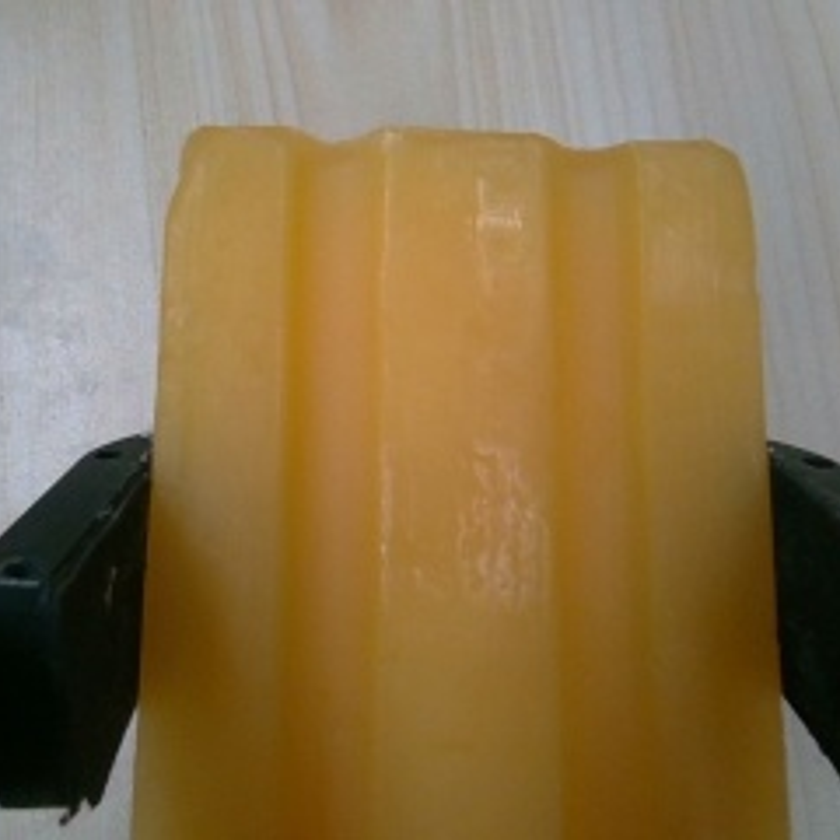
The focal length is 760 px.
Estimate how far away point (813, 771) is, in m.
0.17
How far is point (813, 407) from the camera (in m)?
0.18
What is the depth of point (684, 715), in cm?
7.6
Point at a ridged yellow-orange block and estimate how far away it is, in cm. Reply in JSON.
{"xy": [460, 642], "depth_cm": 7.5}
